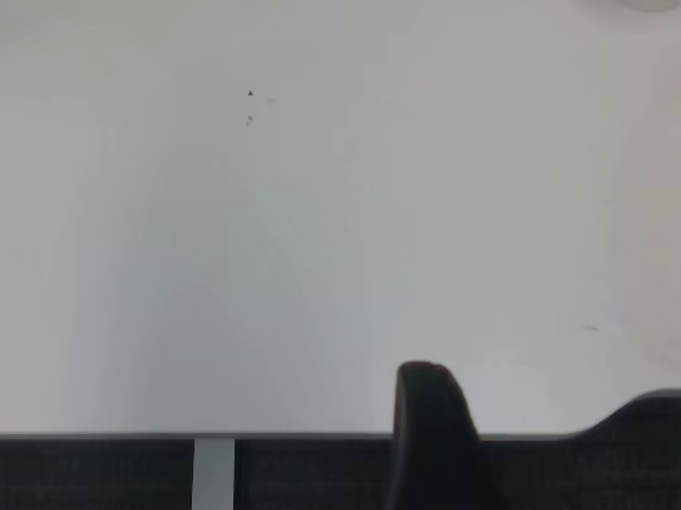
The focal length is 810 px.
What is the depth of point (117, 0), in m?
0.62
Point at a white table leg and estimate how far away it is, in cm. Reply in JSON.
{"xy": [212, 509], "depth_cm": 126.8}
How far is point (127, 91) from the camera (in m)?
0.59
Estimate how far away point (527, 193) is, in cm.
53.8
